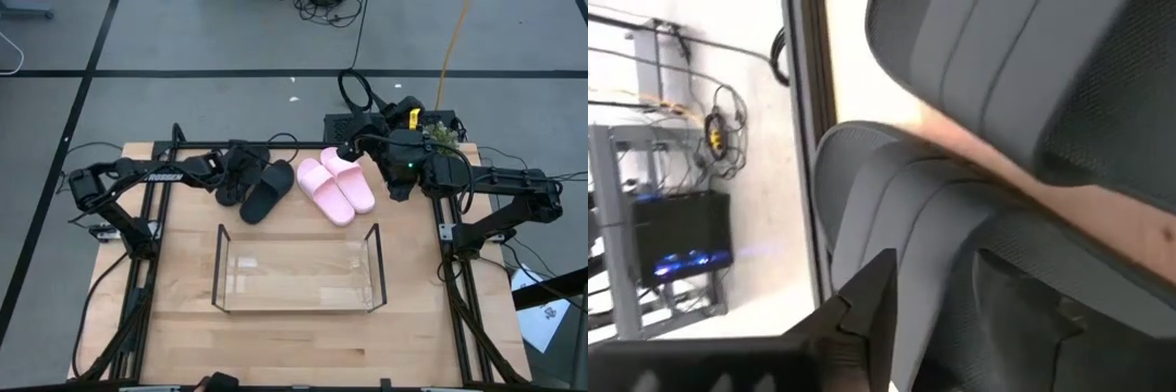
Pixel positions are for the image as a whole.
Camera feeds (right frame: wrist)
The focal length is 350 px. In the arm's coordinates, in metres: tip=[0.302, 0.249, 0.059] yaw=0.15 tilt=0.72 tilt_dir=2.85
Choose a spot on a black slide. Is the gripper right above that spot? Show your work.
Black slide: pixel (910, 207)
Going straight down, the gripper lands at: (934, 260)
Error right in the picture ≈ -0.011 m
Error up in the picture ≈ 0.016 m
Picture right, in the arm's axes = (cos(yaw), sin(yaw)) = (cos(0.15), sin(0.15)) = (0.989, 0.149)
Picture up, in the arm's axes = (-sin(yaw), cos(yaw)) = (-0.149, 0.989)
Move = error right × picture right + error up × picture up = -0.011 × (0.989, 0.149) + 0.016 × (-0.149, 0.989) = (-0.013, 0.014) m
Target = tip + move = (0.302, 0.249) + (-0.013, 0.014) = (0.289, 0.263) m
Distance to move = √((-0.013)² + 0.014²) = 0.019 m
Lined up (within 0.02 m)? 0.019 < 0.02, so yes
